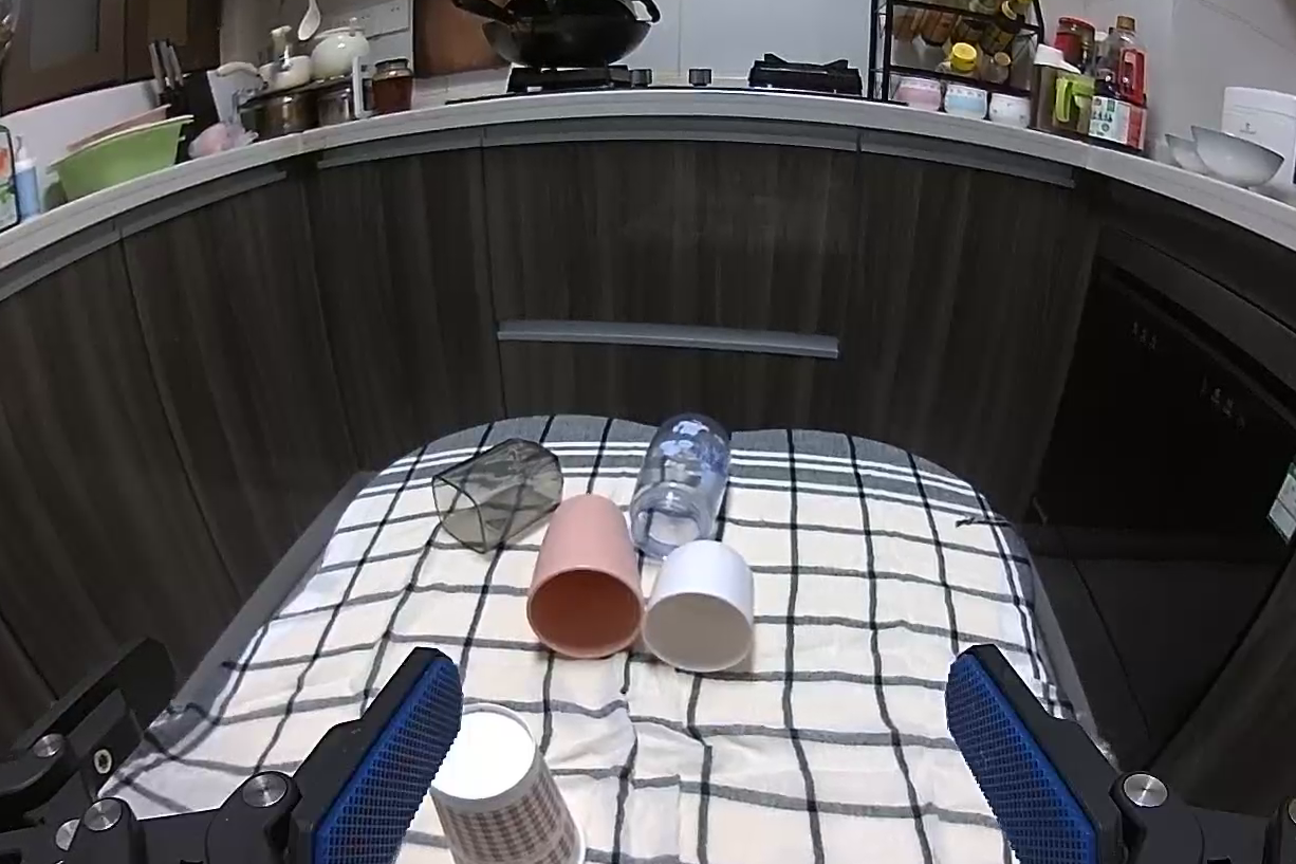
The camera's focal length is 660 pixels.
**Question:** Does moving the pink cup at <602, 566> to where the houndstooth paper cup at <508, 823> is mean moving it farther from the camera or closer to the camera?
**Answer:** closer

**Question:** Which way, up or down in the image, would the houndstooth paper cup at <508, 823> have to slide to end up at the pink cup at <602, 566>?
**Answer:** up

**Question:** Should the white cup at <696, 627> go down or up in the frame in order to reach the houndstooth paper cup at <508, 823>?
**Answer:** down

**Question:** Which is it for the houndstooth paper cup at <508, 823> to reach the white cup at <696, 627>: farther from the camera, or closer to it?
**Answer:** farther

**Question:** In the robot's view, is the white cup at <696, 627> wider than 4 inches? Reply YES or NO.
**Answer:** NO

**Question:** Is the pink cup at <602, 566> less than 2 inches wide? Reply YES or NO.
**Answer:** NO

